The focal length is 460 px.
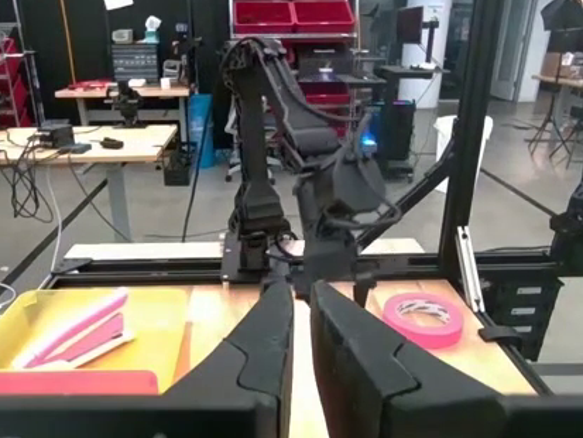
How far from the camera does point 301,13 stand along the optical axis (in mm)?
3731

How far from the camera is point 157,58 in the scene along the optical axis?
3.927 meters

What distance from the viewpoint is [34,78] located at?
3.980 m

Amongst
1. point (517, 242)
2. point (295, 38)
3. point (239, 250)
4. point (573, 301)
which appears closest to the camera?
point (239, 250)

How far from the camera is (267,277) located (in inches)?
32.69

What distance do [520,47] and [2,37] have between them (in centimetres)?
523.1

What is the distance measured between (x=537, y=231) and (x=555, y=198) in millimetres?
685

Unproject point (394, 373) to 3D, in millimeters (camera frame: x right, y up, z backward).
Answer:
(14, -22, -64)

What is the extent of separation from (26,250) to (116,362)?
102.35 inches

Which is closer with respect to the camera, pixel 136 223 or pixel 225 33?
pixel 136 223

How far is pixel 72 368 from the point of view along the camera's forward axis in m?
0.595

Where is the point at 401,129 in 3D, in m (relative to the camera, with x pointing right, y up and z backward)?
(0.878, 0.719, -3.756)

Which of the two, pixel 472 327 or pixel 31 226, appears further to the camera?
pixel 31 226

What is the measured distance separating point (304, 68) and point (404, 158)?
3.650ft

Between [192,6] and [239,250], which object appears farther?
[192,6]

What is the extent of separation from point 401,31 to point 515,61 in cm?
236.9

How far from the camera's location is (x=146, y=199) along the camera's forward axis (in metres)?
3.477

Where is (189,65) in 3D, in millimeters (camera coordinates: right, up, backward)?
(-882, 1320, -3912)

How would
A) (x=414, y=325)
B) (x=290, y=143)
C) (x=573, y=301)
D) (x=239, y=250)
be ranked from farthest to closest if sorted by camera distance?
(x=573, y=301)
(x=239, y=250)
(x=414, y=325)
(x=290, y=143)

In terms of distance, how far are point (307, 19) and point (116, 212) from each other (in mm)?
2285

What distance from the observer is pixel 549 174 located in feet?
13.682

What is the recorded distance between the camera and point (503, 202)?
3580mm

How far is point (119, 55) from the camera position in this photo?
3.920 meters
